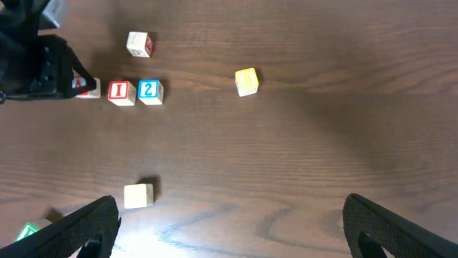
required lateral move for the block seen at (247, 82) ... right
the block seen at (247, 82) distance to camera ... 35.2 cm
